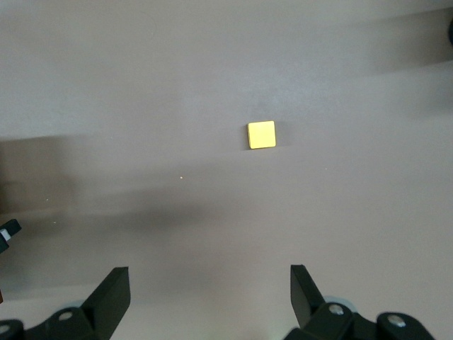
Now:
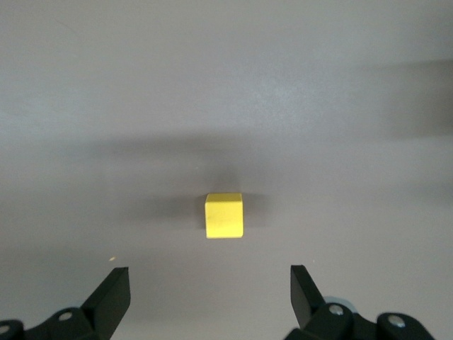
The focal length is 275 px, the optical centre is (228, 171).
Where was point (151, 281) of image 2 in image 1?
[209, 193]
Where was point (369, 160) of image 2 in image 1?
[360, 90]
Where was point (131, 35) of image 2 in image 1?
[189, 16]
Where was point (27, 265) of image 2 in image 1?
[120, 188]
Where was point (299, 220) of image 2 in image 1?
[313, 138]
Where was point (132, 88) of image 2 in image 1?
[191, 53]
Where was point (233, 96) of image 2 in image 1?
[261, 52]
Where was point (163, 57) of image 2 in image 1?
[212, 29]
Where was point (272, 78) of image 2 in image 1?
[287, 38]
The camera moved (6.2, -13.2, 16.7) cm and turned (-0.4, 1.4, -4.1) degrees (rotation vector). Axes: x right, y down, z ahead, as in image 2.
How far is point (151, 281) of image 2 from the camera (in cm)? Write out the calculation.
In image 1: (209, 193)
Lens distortion: small
Corrected for the turn = (209, 193) rotated by (0.4, -1.4, 4.1) degrees = (201, 189)
Parallax in y = 189 − 281 = -92 px
Pixels from centre = 189 − 171 = 18 px
Depth = (focal length × move down − pixels from centre × move ahead) / parallax = (275 × (-13.2) − 18 × 16.7) / (-92) = (-3630 − 300.6) / (-92) = -3930.6 / (-92) = 42.7 cm
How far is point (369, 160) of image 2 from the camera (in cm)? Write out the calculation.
In image 1: (360, 90)
Lens distortion: small
Corrected for the turn = (360, 90) rotated by (0.4, -1.4, 4.1) degrees = (358, 98)
Parallax in y = 98 − 160 = -62 px
Pixels from centre = 98 − 171 = -73 px
Depth = (focal length × move down − pixels from centre × move ahead) / parallax = (275 × (-13.2) − (-73) × 16.7) / (-62) = (-3630 − (-1219.1)) / (-62) = -2410.9 / (-62) = 38.9 cm
